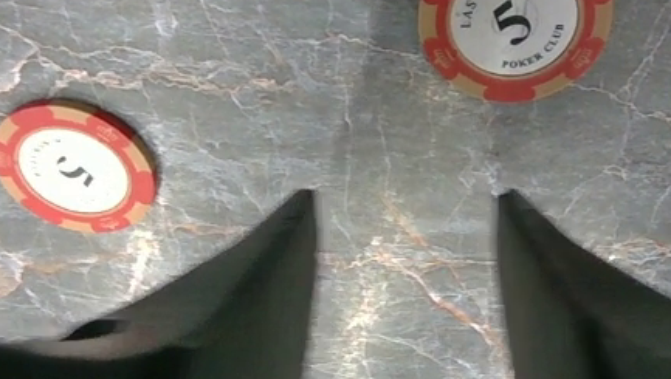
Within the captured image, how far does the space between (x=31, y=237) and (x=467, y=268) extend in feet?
0.390

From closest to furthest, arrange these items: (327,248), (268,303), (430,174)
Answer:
(268,303) < (430,174) < (327,248)

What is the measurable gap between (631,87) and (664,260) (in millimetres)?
57

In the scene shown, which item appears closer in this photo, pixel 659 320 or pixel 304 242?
pixel 659 320

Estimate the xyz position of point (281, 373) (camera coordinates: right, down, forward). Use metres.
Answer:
(-0.008, 0.029, 0.111)

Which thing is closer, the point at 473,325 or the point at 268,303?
the point at 268,303

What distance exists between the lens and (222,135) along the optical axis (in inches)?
6.46

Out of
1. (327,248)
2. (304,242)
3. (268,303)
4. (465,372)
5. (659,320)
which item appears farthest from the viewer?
(465,372)

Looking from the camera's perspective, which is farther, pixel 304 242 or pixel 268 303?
pixel 304 242

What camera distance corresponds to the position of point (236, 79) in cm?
15.3

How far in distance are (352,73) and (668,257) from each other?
9.9cm

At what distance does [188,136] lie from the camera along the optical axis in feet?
0.542

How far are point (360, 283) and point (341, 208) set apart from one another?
2.8 cm

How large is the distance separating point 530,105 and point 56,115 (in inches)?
4.32

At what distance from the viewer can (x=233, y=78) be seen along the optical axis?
15.3cm

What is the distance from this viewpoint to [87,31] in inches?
5.92

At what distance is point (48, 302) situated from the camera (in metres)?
0.212

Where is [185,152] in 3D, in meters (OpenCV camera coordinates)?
(-0.036, -0.009, 0.169)

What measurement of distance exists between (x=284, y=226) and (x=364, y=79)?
0.045 metres

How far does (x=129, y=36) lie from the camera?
0.150m

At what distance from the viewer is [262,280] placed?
0.097 metres

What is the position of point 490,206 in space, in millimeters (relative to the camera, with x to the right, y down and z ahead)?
(40, 4, 168)

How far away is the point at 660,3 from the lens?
0.420 feet
